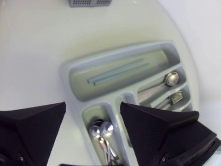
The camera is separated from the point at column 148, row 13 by 38.5 centimetres.
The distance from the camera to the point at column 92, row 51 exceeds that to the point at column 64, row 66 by 6.3 centimetres.
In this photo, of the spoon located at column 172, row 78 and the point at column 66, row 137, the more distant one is the spoon located at column 172, row 78.
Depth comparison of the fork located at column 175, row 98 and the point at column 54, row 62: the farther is the fork located at column 175, row 98.
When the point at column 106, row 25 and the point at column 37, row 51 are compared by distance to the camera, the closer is the point at column 37, row 51.
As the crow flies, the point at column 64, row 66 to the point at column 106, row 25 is 18.8 centimetres.
